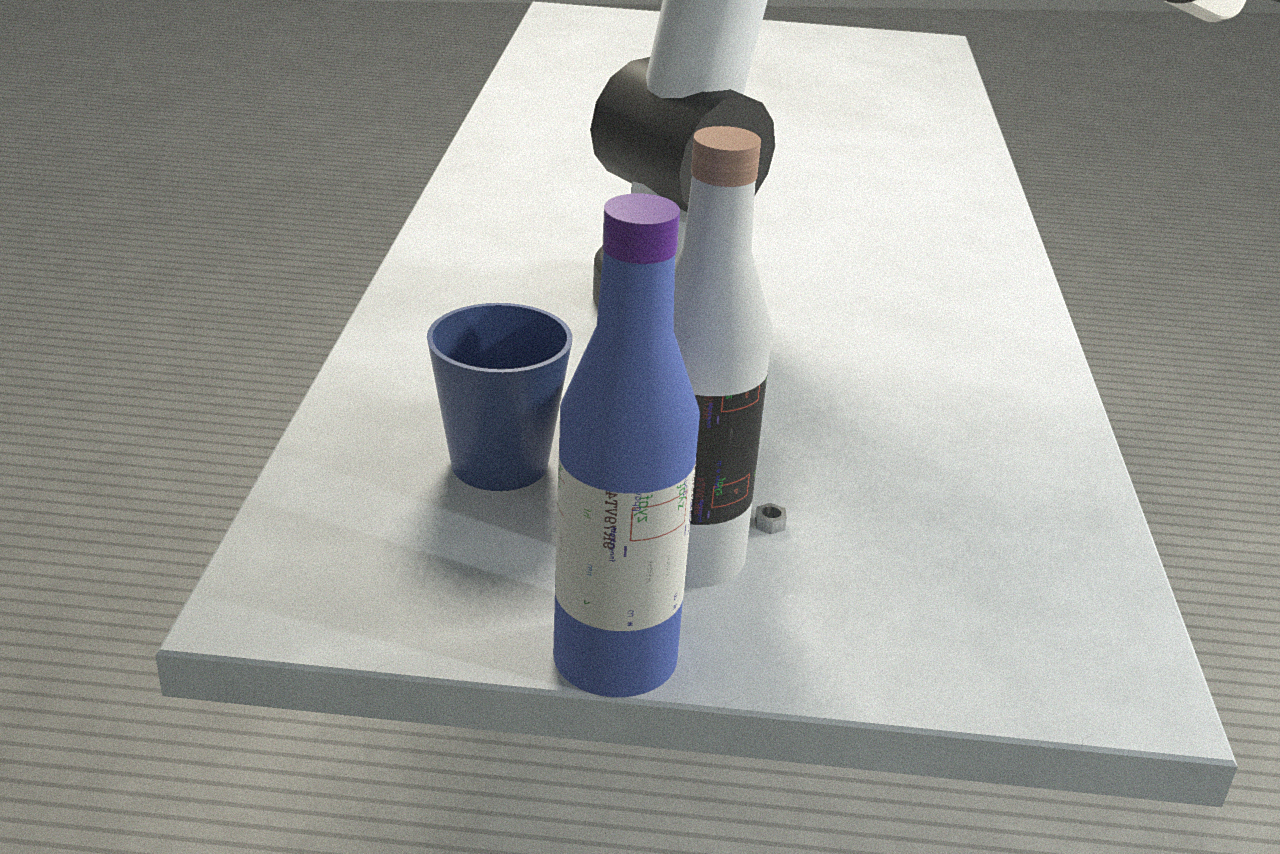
The camera is separated from the nut located at <770, 518> by 30.0 inches.
Of pixel <3, 404> and the cup located at <499, 403>, nearest the camera position is the cup located at <499, 403>.
Depth comparison of pixel <463, 783> and pixel <710, 574>: the farther is pixel <463, 783>.
The picture puts the bottle located at <722, 347> at a depth of 25.5 inches.
The segment joining the nut located at <770, 518> and the cup located at <499, 403> has a length of 6.3 inches.
The scene depth at pixel <992, 631> is 27.7 inches.
